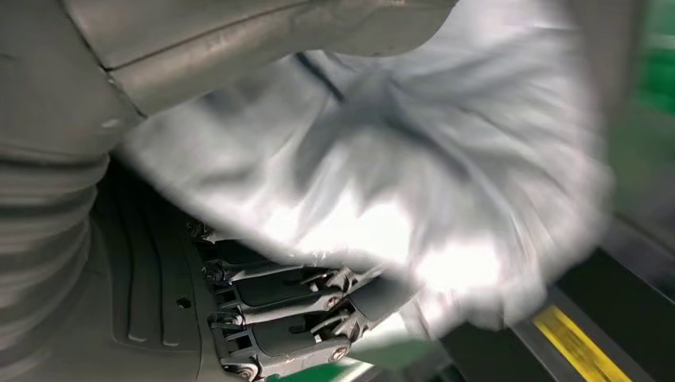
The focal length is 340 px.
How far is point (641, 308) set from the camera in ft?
0.760

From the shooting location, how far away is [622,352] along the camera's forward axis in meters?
0.225

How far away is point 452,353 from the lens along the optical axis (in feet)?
0.897

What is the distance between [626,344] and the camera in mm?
226

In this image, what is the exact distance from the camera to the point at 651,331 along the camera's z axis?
0.734ft

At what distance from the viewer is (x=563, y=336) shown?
0.244 meters

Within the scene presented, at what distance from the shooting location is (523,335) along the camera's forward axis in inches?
10.08

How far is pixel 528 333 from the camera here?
0.837ft

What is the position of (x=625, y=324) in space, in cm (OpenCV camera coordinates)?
(19.6, 8.8, 23.1)

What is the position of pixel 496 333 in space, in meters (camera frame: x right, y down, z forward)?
(0.124, 0.108, 0.265)

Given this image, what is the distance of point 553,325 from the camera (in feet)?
0.821
